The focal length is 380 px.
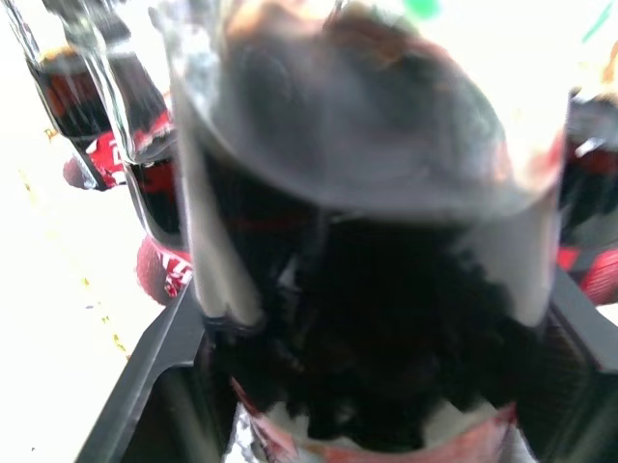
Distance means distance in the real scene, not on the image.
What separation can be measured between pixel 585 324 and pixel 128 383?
0.074 meters

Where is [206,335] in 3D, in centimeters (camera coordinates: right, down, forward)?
(-1.7, 1.8, 6.5)

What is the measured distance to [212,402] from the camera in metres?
0.064

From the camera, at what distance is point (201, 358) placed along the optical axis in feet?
0.202

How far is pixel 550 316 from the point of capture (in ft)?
0.212

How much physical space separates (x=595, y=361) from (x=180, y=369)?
0.208 feet

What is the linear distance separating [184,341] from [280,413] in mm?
19

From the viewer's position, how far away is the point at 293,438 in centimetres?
6.3

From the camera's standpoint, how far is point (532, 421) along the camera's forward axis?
0.211 feet

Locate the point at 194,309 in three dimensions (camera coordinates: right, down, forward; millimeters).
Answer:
(-20, 14, 69)

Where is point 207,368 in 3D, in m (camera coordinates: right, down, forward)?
(-0.016, 0.023, 0.062)

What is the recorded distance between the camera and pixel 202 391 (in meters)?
0.062

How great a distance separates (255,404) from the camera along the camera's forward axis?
64mm

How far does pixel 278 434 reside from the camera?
0.065 m

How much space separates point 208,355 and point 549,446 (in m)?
0.058

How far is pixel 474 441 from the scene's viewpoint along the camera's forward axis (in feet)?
0.211
